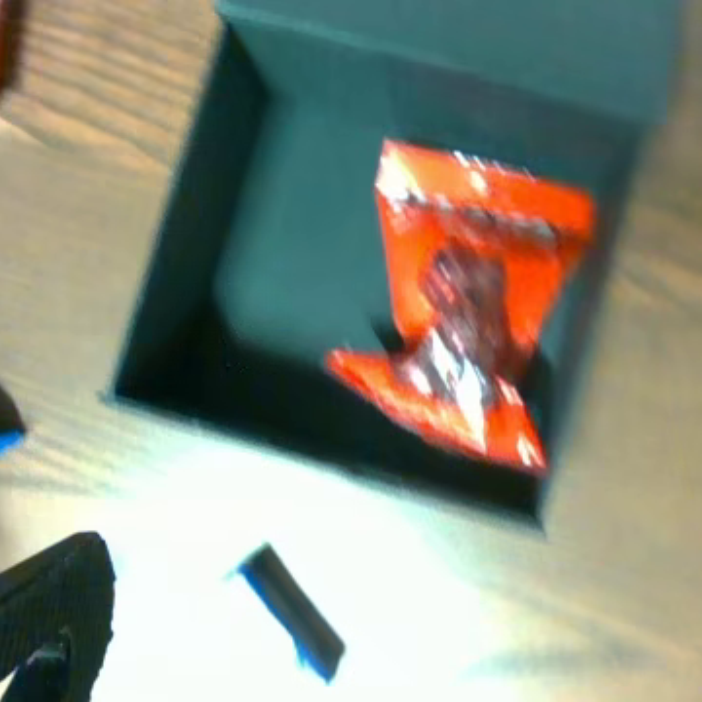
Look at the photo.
Question: How far should the hand move laterally to line up with the container @ (281,217)? Measure in cm.
Answer: 7.4 cm to the left

Question: Tool tip moves 20 cm along its heading. Still short of the container @ (281,217) afterwards? (Y/N)
Answer: Y

Question: teleop check: sideways distance from claw to the red packet @ (465,305)? Measure in cm.
Answer: 2.3 cm to the right

Question: What's the approach-axis offset to the red packet @ (465,305) from the fingertips? Measure in cm.
Answer: 20.2 cm

